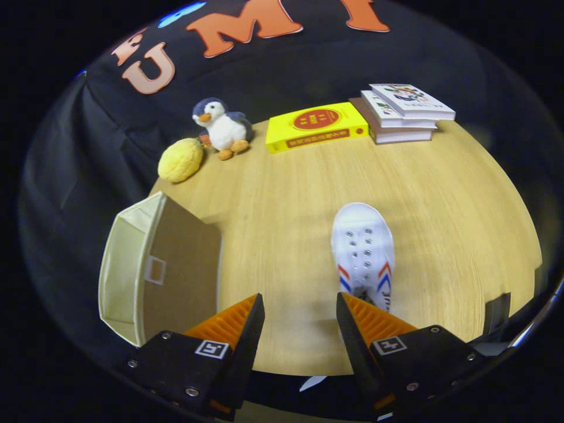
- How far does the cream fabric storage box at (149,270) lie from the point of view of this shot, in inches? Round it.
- 8 in.
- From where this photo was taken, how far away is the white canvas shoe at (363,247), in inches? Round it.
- 9 in.
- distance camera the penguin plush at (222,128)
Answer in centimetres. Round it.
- 50 cm.
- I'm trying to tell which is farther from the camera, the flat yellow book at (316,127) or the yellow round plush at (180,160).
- The yellow round plush.
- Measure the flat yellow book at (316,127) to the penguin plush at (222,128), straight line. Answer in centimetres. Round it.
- 27 cm.
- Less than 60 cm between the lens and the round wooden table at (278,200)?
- Yes.
